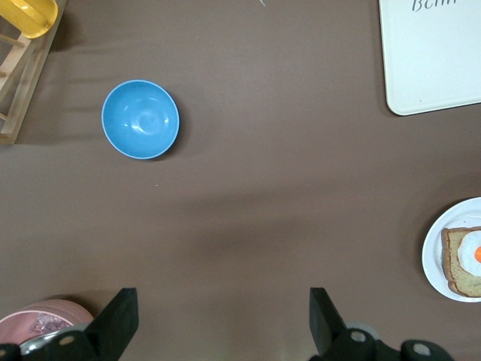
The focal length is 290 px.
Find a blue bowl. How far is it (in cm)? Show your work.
Location: (139, 112)
Opposite edges: (111, 91), (168, 147)
Span in the image = sqrt((168 - 111)^2 + (147 - 91)^2) = 80 px
True span: about 13.5 cm
Depth = focal length * true span / span in the image = 290 * 13.5 / 80 = 48.9 cm
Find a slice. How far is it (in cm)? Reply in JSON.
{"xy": [463, 283], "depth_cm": 55.2}
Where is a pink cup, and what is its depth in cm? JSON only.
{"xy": [16, 326], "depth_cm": 58.5}
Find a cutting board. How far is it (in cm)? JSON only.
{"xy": [431, 37], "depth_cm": 52.5}
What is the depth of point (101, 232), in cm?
59.0
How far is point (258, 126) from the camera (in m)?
0.553
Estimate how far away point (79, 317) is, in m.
0.561
